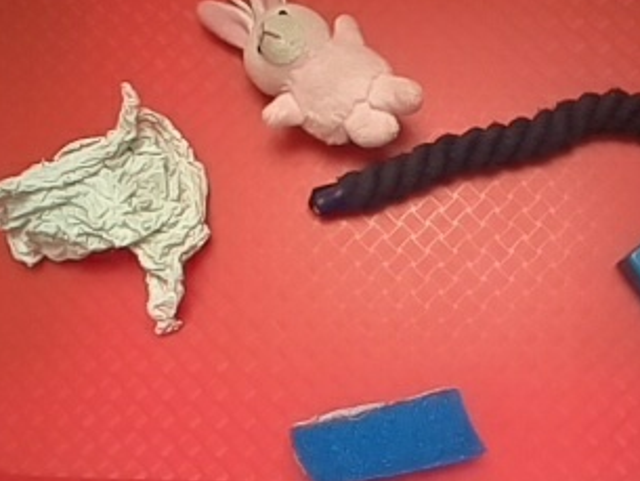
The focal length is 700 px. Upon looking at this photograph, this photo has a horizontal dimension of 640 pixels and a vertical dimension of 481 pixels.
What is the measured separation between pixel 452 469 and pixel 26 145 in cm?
26.0

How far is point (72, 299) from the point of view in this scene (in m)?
0.340

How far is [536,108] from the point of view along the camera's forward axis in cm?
33.4

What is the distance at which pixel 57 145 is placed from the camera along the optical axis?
356 mm

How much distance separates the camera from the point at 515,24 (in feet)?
1.127

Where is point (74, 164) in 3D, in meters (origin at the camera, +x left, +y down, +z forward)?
(0.113, -0.035, 0.330)

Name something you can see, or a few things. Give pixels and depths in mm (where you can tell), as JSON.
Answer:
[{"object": "tray", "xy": [477, 293], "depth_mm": 319}, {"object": "pink plush bunny", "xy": [313, 68], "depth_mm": 323}, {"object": "dark blue braided rope", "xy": [582, 124]}, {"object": "dimpled blue sponge", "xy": [389, 440], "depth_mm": 288}, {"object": "crumpled white cloth", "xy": [97, 200], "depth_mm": 332}]

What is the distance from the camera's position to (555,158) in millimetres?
328

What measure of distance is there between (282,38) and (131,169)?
92 mm

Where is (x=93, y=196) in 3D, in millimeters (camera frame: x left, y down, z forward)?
(105, -20, 332)

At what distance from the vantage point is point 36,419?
330 millimetres

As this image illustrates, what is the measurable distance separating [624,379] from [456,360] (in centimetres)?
7.8

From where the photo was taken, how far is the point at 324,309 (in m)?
0.326

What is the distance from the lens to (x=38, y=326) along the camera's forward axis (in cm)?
33.9

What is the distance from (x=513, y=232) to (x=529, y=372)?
0.218 feet
